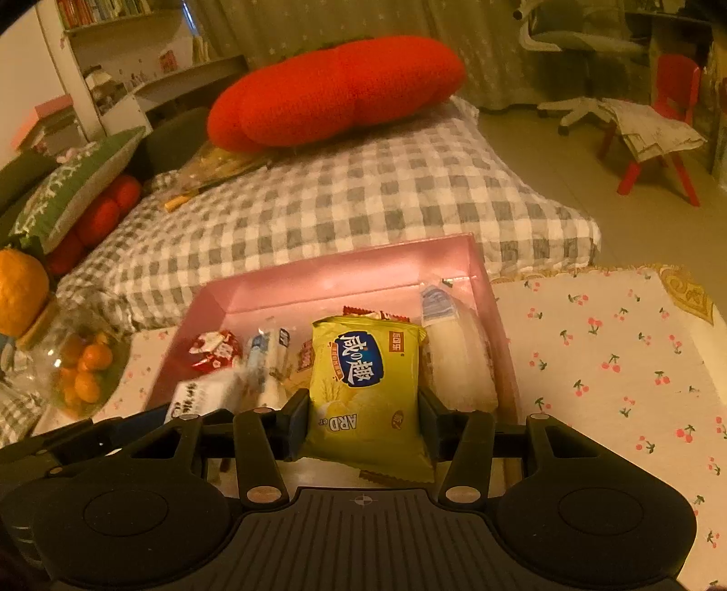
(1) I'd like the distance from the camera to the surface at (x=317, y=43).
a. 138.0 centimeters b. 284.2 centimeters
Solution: a.
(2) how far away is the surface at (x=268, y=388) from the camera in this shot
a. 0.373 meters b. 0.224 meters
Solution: b.
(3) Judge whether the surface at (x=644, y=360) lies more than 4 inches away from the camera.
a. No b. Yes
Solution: b.
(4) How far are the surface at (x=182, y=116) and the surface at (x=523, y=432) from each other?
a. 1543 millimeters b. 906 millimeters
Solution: b.
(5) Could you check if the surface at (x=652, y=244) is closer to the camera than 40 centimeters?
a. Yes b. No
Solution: b.
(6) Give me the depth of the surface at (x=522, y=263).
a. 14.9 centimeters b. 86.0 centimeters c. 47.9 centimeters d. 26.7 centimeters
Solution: d.
